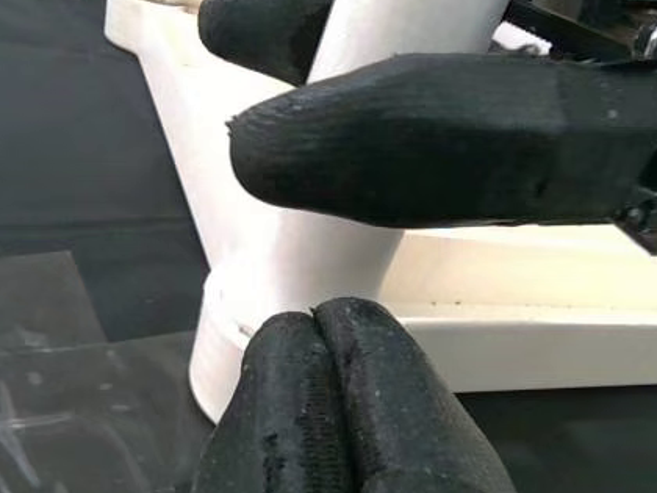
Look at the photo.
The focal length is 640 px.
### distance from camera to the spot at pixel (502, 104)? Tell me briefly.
From where the picture was taken, the spot at pixel (502, 104) is about 3.5 in away.

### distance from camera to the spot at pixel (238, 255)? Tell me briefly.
From where the picture was taken, the spot at pixel (238, 255) is about 6.3 in away.

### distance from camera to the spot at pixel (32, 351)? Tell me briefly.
From where the picture was taken, the spot at pixel (32, 351) is about 6.8 in away.

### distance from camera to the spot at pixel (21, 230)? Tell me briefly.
From where the picture was taken, the spot at pixel (21, 230) is about 8.6 in away.

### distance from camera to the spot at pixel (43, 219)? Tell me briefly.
From where the picture was taken, the spot at pixel (43, 219) is about 9.0 in away.

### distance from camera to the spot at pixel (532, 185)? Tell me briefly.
From where the picture was taken, the spot at pixel (532, 185) is about 3.7 in away.

